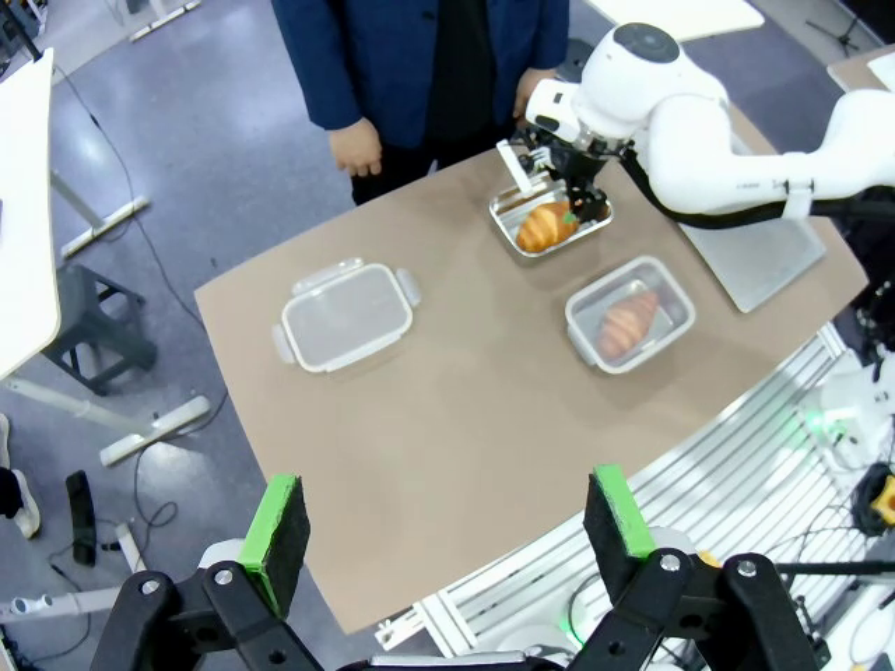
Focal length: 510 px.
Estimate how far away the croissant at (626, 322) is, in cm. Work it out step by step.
Real size ≈ 7.1 cm
Endpoints: (605, 312), (647, 333)
Apparent size = √((647 − 605)² + (333 − 312)²) = 47 px
Distance = focal length × real size ÷ apparent size = 510 × 7.1 ÷ 47 = 77.0 cm
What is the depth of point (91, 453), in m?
1.584
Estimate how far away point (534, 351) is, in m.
0.757
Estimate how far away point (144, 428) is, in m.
1.506
